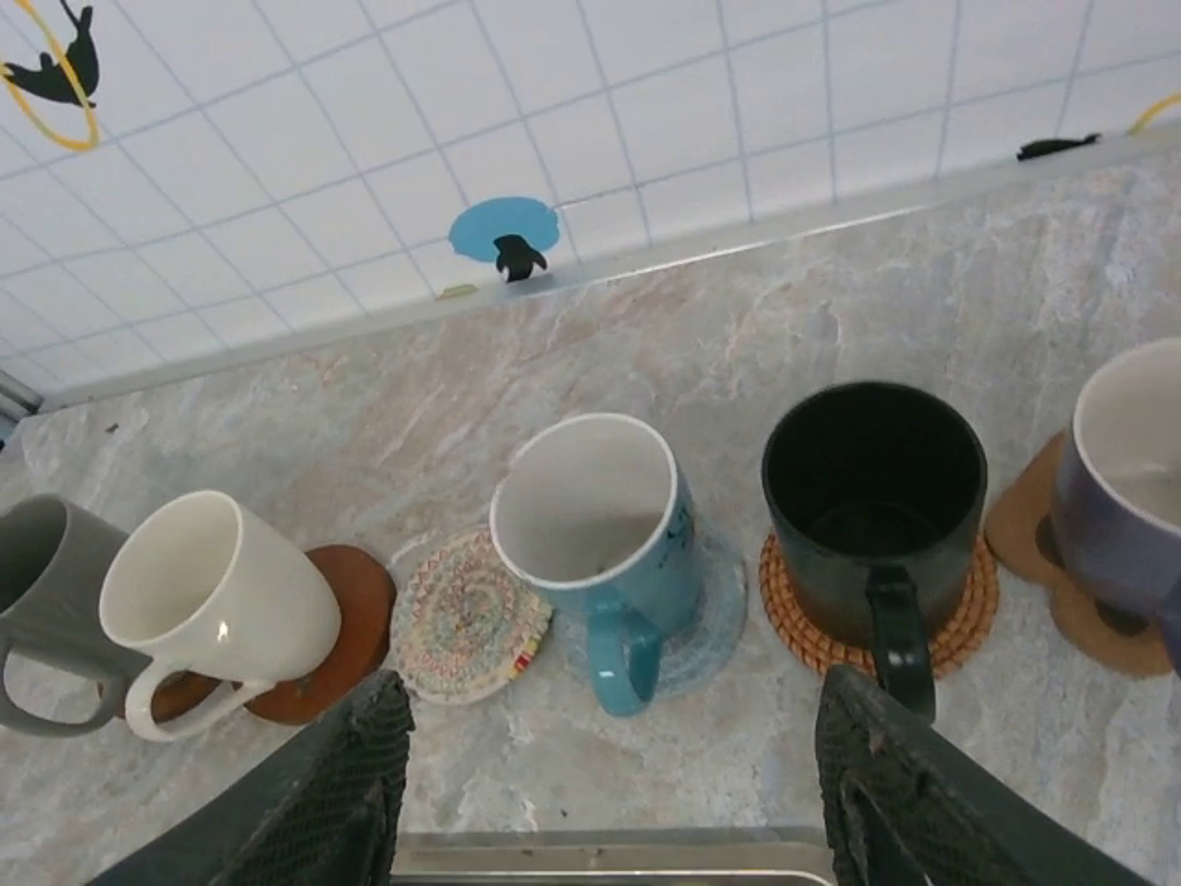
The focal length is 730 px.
Sliding the black mug located at (875, 469) over to the patterned coaster located at (469, 626) would move it in the image in this vertical direction: down.
Compared with the blue mug located at (593, 506), the black mug located at (875, 469) sits to the right in the photo.
The side of the image the purple mug located at (1133, 530) must move toward to reach the patterned coaster located at (469, 626) is the left.
With respect to the blue mug located at (593, 506), the woven coaster located at (969, 626) is positioned to the right in the frame.
the depth move for the purple mug located at (1133, 530) to reach the patterned coaster located at (469, 626), relative to the camera, is farther
The way the black mug located at (875, 469) must go, vertically in the frame, to land at the woven coaster located at (969, 626) is down.
